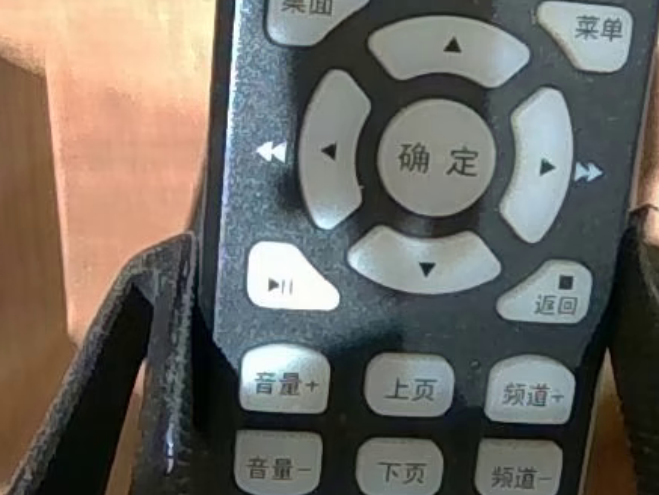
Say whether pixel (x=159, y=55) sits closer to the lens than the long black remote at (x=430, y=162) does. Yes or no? no
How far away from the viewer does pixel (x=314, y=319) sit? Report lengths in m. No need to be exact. Maybe 0.10 m.
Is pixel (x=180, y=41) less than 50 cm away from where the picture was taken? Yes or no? yes
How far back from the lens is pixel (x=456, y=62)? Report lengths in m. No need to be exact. It's roughly 0.10 m from the lens.
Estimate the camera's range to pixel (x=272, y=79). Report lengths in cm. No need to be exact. Around 10 cm.
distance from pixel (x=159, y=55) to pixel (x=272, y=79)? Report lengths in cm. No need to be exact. approx 19 cm
